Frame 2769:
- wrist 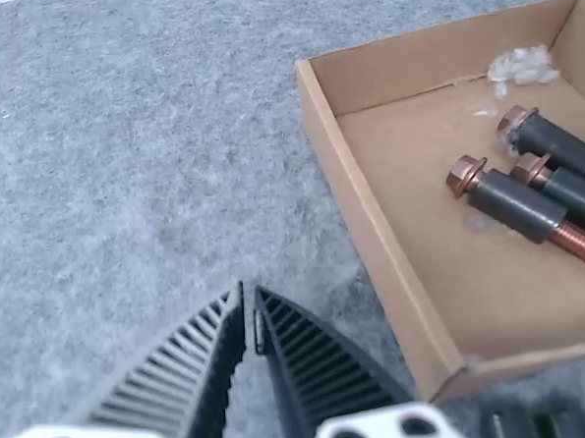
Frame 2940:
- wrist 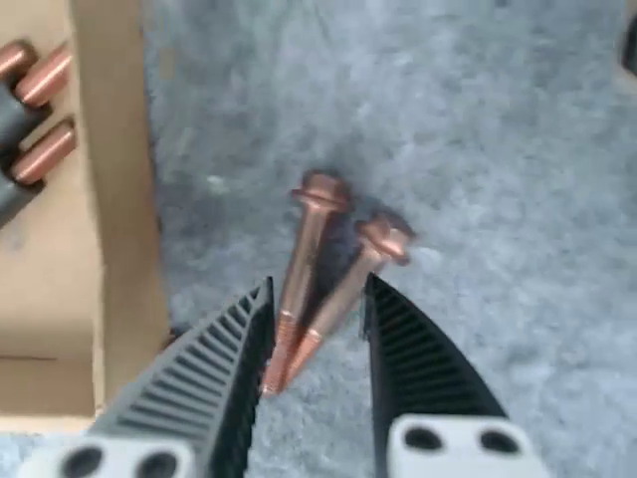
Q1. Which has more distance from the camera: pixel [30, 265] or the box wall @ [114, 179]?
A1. pixel [30, 265]

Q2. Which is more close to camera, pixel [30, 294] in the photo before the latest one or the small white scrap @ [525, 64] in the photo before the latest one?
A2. pixel [30, 294] in the photo before the latest one

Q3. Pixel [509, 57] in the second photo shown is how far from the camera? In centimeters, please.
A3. 13.2 cm

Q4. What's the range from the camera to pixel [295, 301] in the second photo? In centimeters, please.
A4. 14.1 cm

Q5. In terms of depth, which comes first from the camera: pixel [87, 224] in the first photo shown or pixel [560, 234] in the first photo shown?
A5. pixel [560, 234] in the first photo shown

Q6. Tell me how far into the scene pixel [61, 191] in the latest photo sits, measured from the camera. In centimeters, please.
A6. 15.4 cm

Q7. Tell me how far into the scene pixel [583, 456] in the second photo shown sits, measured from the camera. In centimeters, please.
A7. 15.1 cm

